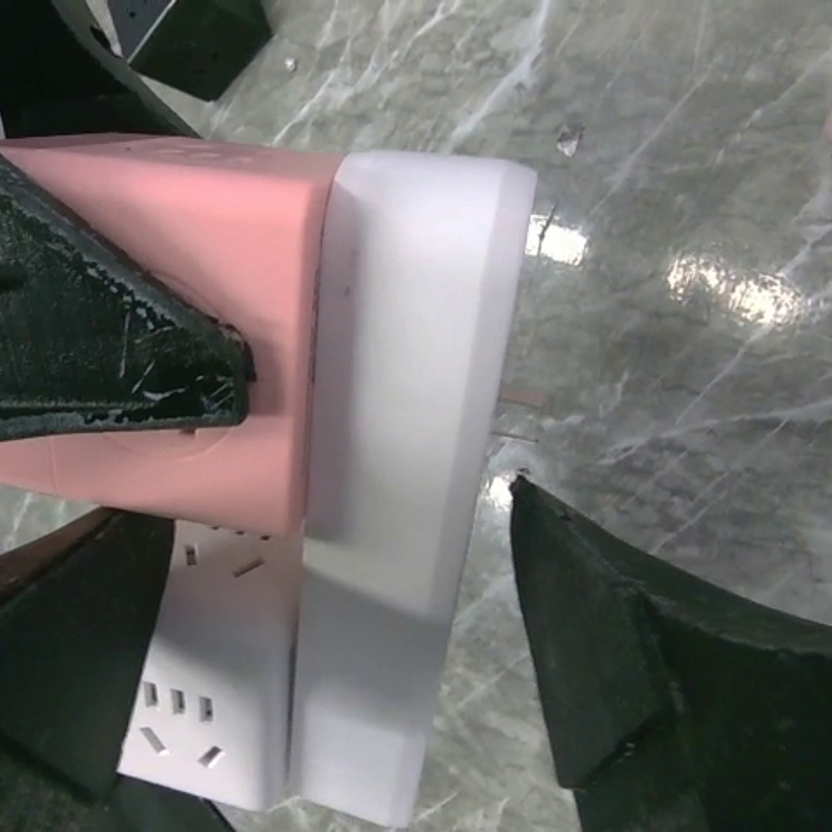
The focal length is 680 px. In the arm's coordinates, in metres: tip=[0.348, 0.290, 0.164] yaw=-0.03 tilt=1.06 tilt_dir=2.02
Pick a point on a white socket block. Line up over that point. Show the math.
White socket block: pixel (425, 233)
Going straight down, the gripper lands at: (600, 461)
Offset right in the picture ~ 0.045 m (measured in the arm's xy plane; from this camera angle, the point appears left of the landing spot)
Offset up in the picture ~ 0.044 m
Picture right, in the arm's axes = (cos(yaw), sin(yaw)) = (cos(-0.03), sin(-0.03)) = (1.000, -0.030)
Picture up, in the arm's axes = (-sin(yaw), cos(yaw)) = (0.030, 1.000)
Move = offset right * picture right + offset up * picture up = 0.045 * (1.000, -0.030) + 0.044 * (0.030, 1.000) = (0.046, 0.043) m
New position = tip + move = (0.348, 0.290) + (0.046, 0.043) = (0.394, 0.333) m
Distance to move = sqrt(0.046**2 + 0.043**2) = 0.063 m
Lined up before moving (within 0.02 m)? 0.063 >= 0.02, so no
